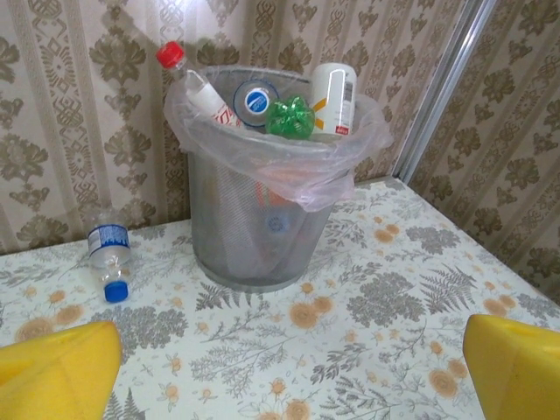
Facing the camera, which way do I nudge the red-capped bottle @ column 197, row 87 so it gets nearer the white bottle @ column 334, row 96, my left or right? left
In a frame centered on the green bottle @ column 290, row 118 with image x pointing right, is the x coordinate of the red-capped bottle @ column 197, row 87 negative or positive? negative
